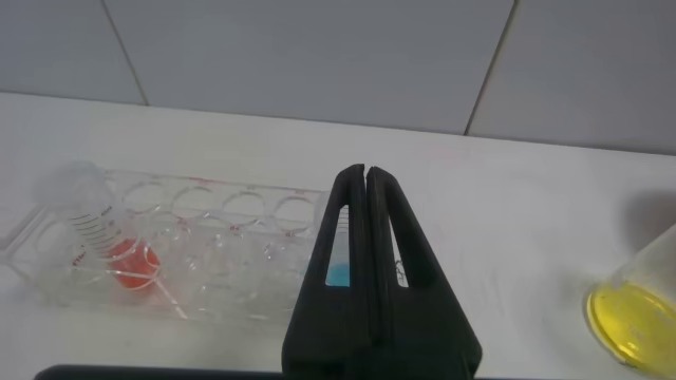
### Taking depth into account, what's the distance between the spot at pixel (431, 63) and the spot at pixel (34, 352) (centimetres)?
About 41.1 centimetres.

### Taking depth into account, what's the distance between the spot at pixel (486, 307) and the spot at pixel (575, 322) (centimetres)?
About 6.6 centimetres.

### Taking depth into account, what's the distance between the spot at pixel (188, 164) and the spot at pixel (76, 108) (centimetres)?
About 19.5 centimetres.

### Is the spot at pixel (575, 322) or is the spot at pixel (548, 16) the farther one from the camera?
The spot at pixel (548, 16).

